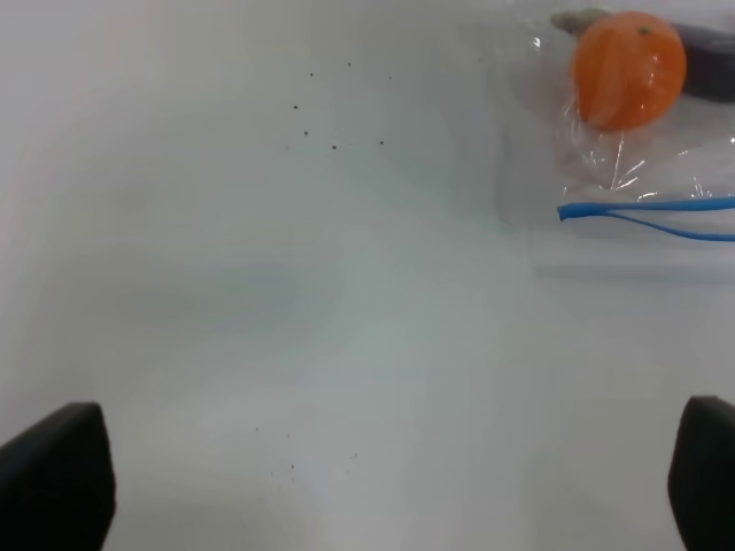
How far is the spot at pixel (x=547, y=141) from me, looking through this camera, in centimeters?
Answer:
Close to 48.0 centimeters.
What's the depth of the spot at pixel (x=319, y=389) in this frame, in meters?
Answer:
Roughly 0.382 meters.
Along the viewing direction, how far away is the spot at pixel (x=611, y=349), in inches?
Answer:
Approximately 15.6 inches.
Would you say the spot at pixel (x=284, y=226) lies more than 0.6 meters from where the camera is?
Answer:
No.
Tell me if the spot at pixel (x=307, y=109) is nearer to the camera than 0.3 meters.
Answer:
No.
